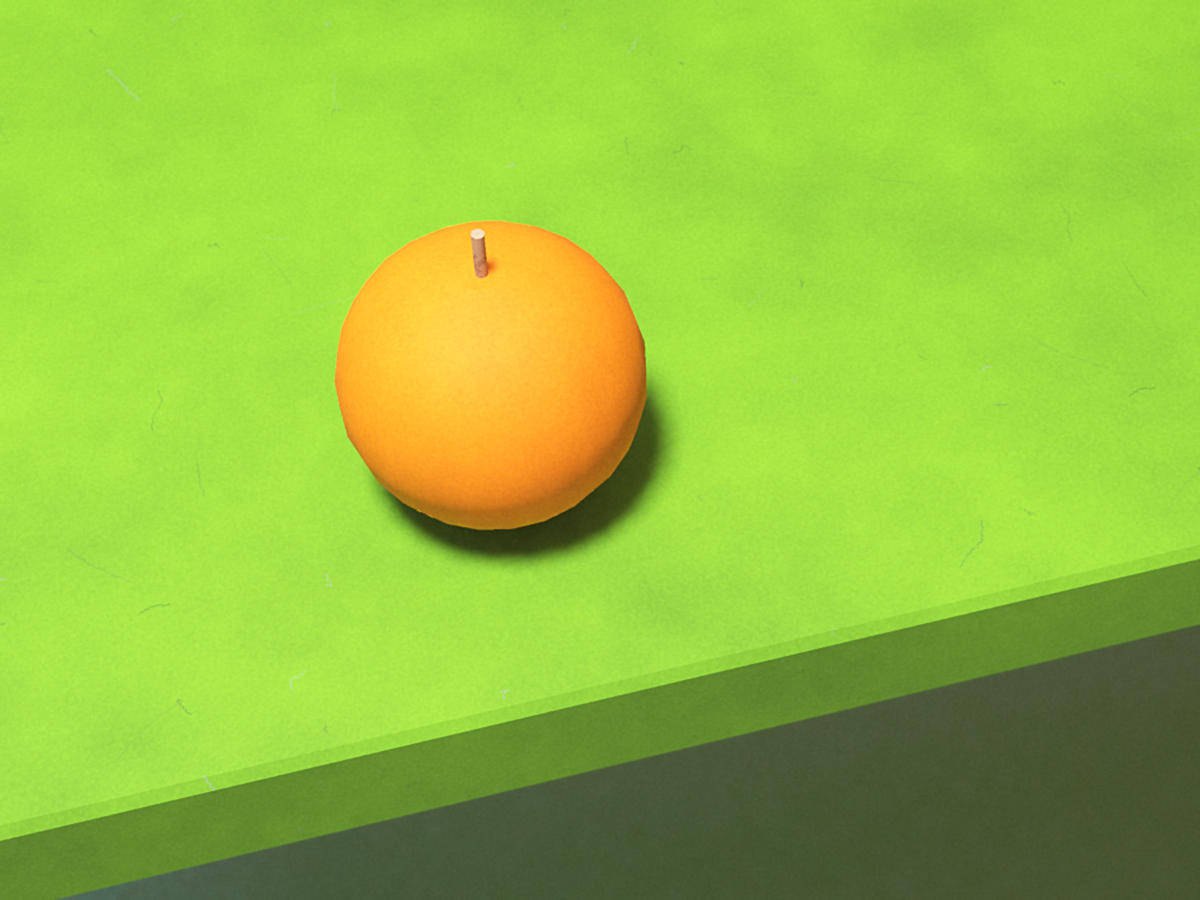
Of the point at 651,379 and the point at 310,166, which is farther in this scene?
the point at 310,166

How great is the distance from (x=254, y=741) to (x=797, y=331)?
149 millimetres

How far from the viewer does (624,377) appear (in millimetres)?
346

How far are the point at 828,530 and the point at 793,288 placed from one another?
68 millimetres

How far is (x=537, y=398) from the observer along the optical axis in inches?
13.15

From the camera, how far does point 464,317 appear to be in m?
0.335

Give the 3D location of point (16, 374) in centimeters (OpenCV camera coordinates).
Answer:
(-12.8, -1.7, 40.3)

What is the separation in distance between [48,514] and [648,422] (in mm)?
126

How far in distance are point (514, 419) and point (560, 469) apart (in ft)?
0.049

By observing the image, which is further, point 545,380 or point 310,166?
point 310,166

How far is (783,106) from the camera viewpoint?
454 mm

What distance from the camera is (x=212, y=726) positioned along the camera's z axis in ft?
1.134

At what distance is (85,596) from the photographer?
0.365 meters

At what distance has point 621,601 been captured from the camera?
0.362 meters

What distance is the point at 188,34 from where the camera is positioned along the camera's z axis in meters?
0.477

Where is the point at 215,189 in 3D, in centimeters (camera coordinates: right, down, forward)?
(-9.2, -6.2, 44.0)

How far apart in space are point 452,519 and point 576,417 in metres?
0.034

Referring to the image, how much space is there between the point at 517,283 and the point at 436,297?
15mm

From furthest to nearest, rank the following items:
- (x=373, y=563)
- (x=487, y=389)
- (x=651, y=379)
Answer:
(x=651, y=379) → (x=373, y=563) → (x=487, y=389)

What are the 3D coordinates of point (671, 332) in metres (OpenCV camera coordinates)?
(0.016, -0.026, 0.407)

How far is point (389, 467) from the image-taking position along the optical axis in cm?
34.6

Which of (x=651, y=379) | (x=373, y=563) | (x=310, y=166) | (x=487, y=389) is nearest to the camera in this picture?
(x=487, y=389)
